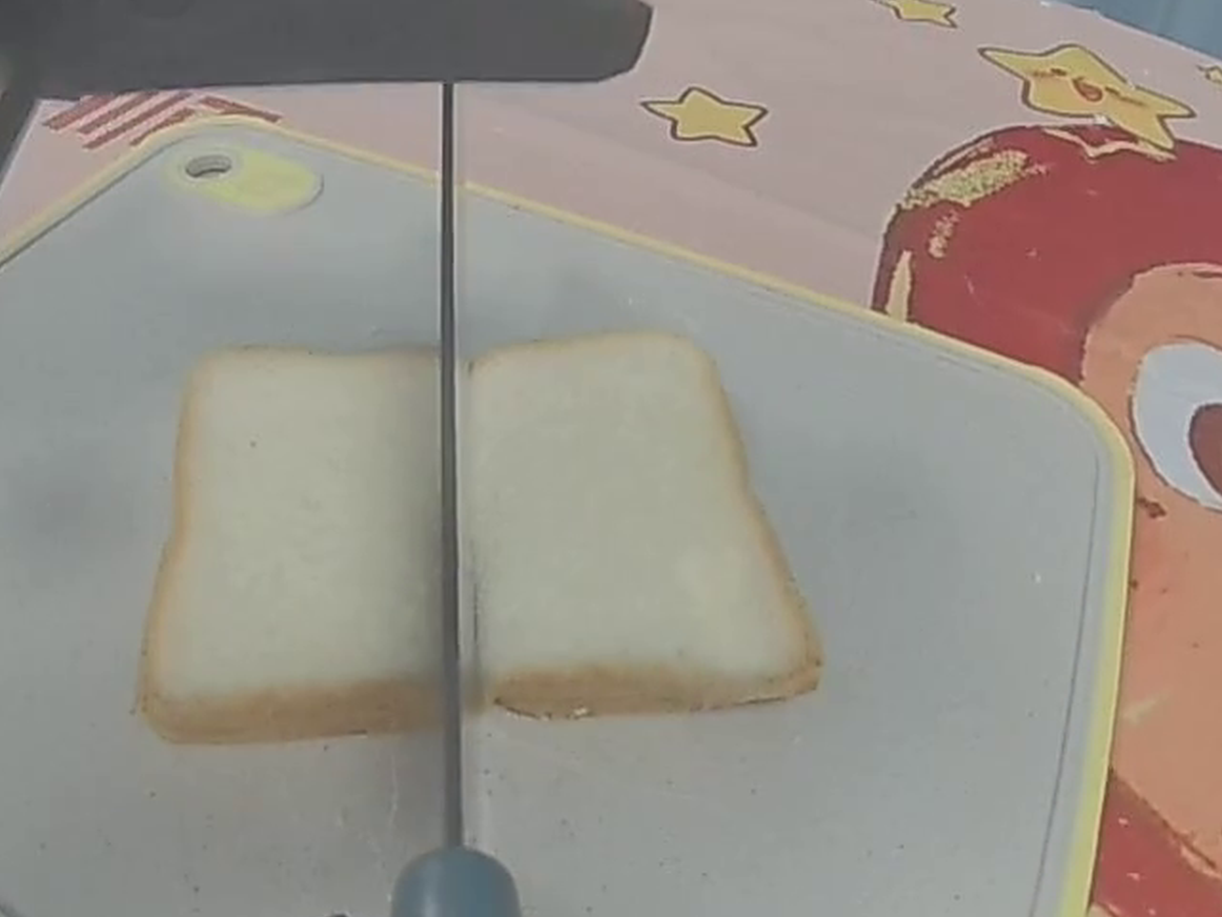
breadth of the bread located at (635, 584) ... 50 millimetres.
